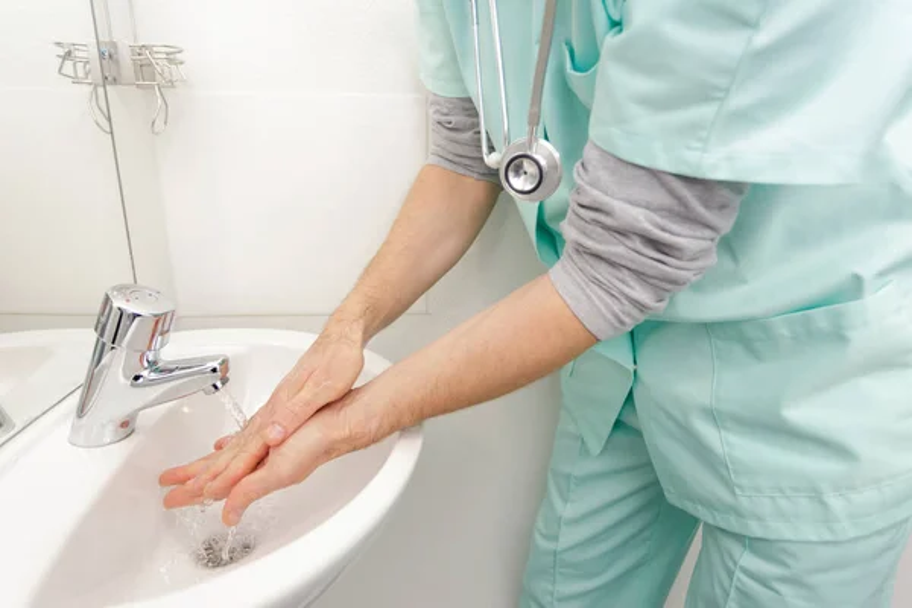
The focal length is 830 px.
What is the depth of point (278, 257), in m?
0.976
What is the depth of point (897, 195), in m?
0.685
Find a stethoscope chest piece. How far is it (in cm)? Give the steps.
Location: (531, 169)
Endpoints: (522, 139), (540, 199)
Size in the image = sqrt((540 - 522)^2 + (199 - 139)^2) = 63 px
Real size: about 5.0 cm
Depth = focal length * real size / size in the image = 830 * 5.0 / 63 = 65.9 cm
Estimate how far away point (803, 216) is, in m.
0.679
